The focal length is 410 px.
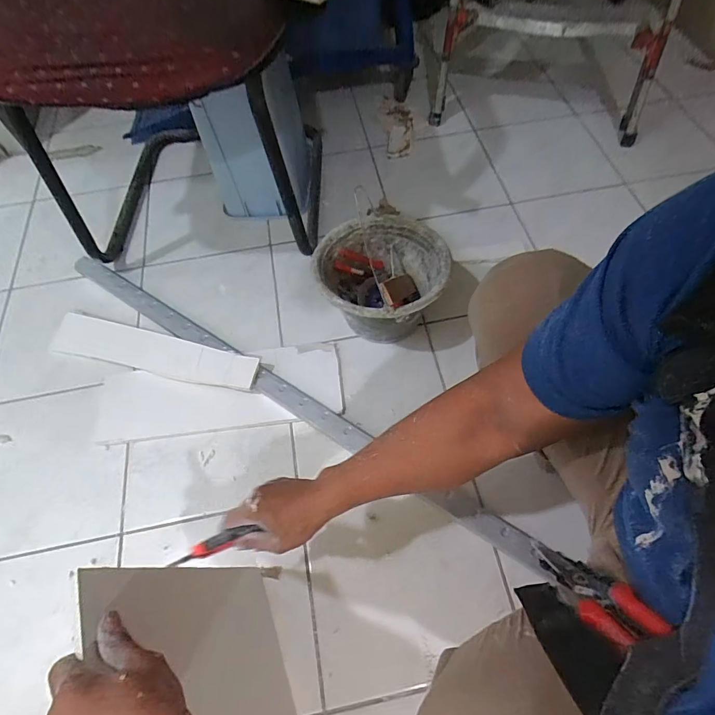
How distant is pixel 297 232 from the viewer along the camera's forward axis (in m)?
0.868

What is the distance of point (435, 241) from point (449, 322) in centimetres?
17.4

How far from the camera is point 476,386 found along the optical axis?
40.2 centimetres

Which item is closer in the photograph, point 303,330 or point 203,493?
point 203,493

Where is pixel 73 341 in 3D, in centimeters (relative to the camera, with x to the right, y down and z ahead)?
(-58.2, -3.0, 87.5)

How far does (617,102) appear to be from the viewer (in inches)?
45.12

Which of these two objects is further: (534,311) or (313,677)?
(313,677)

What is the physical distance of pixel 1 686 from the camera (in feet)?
1.929

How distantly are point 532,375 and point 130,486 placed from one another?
69.9 centimetres

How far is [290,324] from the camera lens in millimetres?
863

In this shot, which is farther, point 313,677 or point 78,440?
point 78,440

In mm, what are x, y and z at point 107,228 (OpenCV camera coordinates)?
(-585, -300, 1011)

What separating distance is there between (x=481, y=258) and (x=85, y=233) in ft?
2.768

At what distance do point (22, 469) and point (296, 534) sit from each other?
0.600 metres

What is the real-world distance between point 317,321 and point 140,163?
2.335 feet

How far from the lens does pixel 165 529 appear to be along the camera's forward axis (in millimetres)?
691

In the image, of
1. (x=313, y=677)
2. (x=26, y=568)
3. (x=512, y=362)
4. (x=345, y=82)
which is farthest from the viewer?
(x=345, y=82)

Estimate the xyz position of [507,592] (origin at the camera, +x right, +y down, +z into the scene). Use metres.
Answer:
(0.226, 0.352, 0.593)

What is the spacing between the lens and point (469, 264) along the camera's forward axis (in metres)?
0.928

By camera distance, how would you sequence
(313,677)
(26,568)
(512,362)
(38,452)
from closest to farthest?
(512,362) < (313,677) < (26,568) < (38,452)

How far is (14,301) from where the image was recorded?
3.068 ft

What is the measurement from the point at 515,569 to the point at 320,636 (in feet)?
1.013

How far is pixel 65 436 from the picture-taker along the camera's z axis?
2.557 ft
